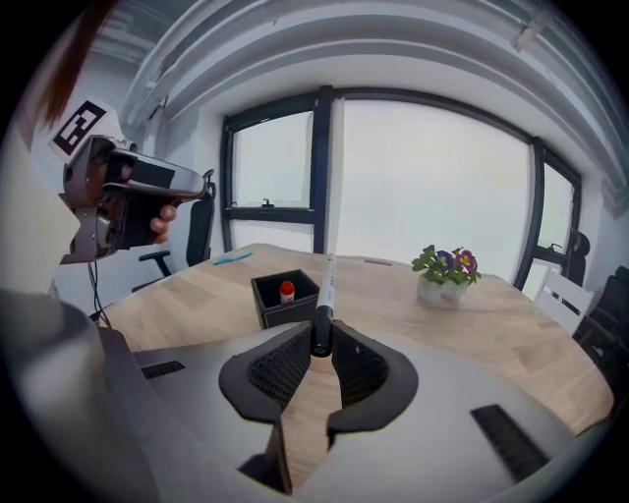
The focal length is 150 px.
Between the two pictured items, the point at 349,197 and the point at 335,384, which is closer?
the point at 335,384

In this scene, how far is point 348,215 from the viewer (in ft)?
3.170

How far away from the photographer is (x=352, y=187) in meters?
0.906

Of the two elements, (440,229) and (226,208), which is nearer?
(440,229)

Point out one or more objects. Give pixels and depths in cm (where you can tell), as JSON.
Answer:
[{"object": "holder", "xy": [286, 299], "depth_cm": 16.6}, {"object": "marker", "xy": [325, 292]}]

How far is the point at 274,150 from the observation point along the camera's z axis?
3.138ft

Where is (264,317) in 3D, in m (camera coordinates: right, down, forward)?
(-0.064, 0.076, 0.153)

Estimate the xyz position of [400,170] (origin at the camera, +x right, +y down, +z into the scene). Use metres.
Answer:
(0.483, -0.493, 0.786)

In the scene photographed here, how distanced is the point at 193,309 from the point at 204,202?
0.741 meters

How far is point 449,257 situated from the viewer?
0.971ft

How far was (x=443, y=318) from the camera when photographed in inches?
11.02

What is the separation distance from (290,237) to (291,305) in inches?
37.89

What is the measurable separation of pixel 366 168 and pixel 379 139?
8.22 inches

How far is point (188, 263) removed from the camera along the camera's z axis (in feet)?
2.782

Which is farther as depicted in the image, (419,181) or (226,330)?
(419,181)

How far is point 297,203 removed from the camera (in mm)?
1040

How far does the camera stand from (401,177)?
0.797 meters

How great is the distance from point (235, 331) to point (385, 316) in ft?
1.041
